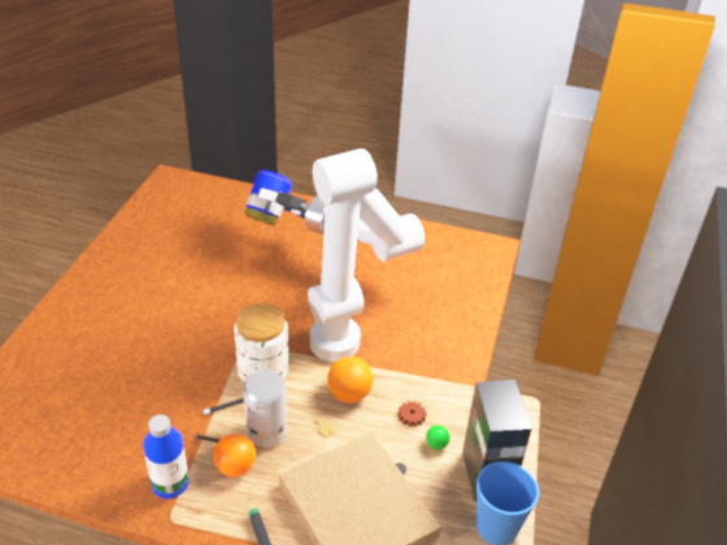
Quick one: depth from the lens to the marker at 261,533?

I'd say 1.22 m.

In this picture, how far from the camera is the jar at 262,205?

I'd say 1.60 m.

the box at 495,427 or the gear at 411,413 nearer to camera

The box is closer.

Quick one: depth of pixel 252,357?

I'd say 1.39 m.

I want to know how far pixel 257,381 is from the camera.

The camera is 1.30 m from pixel 257,381.

